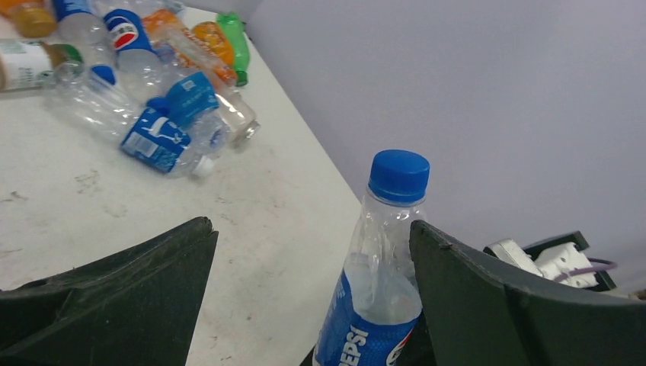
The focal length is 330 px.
What's the camera's distance to the point at (241, 161)? -> about 59.1 centimeters
which is nearer, the point at (147, 110) or the point at (513, 335) -> the point at (513, 335)
Which one is closer up, the point at (331, 241) or the point at (222, 250)? -> the point at (222, 250)
What's the camera's distance to the point at (215, 169)? -> about 53.7 centimeters
Estimate depth: the point at (126, 308). -> about 8.3 centimeters
